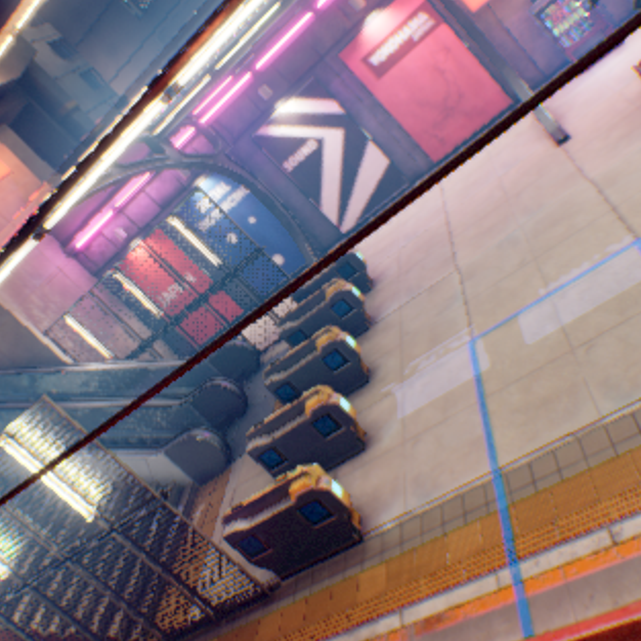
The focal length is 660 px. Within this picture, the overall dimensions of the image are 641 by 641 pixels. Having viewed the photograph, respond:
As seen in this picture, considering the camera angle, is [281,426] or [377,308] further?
[377,308]

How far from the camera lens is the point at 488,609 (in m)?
8.08

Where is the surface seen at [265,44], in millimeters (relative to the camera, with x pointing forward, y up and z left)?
(18298, 8029, 1644)

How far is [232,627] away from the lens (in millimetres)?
11050

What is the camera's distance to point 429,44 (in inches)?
713

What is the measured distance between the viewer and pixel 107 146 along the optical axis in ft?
20.4

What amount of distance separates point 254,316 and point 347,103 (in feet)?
58.3

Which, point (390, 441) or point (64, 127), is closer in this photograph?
point (390, 441)

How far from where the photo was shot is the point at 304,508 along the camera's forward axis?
10205mm

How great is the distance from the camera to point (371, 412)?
12.8 metres

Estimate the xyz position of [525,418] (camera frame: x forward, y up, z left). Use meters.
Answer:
(9.82, -1.31, -2.76)

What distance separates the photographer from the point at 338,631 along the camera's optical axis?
9375 millimetres

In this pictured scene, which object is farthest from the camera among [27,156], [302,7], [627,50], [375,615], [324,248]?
[27,156]

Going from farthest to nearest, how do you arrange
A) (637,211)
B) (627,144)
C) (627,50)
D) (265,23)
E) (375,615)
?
(627,50), (265,23), (627,144), (637,211), (375,615)

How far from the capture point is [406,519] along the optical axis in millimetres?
10055

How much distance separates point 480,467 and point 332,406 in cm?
280

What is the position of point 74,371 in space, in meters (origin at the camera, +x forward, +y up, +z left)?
(19.44, -1.54, 7.61)

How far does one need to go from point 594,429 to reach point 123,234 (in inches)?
667

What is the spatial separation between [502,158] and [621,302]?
26.2 feet

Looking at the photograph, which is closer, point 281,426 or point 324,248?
point 281,426

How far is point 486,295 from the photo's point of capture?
1292 cm

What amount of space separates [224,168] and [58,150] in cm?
1617

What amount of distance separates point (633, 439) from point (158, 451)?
10567 mm
